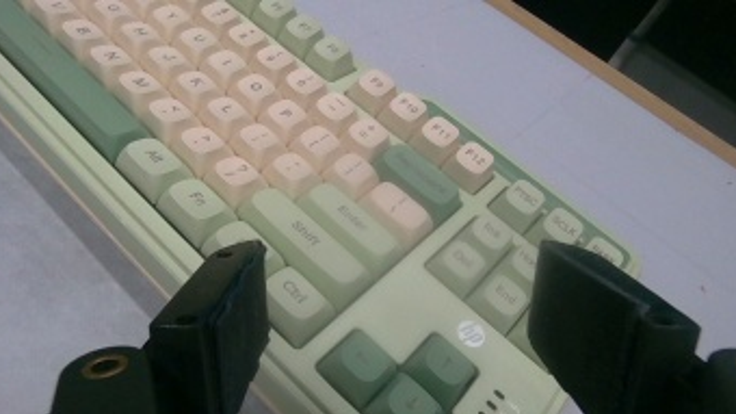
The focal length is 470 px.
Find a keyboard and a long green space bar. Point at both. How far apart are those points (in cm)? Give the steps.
Keyboard: pixel (202, 113), depth ≈ 18.5 cm
Long green space bar: pixel (100, 118), depth ≈ 16.6 cm
Gap in the image plane ≈ 3.1 cm
Depth gap = 18.5 - 16.6 = 1.9 cm
Total distance = √(gap in the image plane² + depth gap²) = √(3.1² + 1.9²) = 3.6 cm
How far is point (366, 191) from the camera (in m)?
0.184
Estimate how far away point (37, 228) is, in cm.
16.5
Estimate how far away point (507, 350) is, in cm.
16.2
